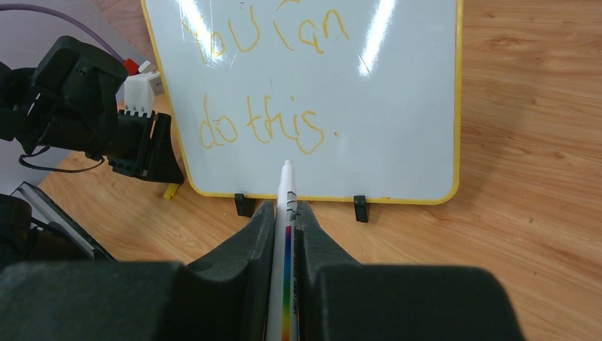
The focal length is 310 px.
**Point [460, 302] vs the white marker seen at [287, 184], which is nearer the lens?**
point [460, 302]

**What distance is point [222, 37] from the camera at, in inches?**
13.8 inches

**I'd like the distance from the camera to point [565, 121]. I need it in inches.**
14.1 inches

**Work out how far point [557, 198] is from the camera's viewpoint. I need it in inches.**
12.5 inches

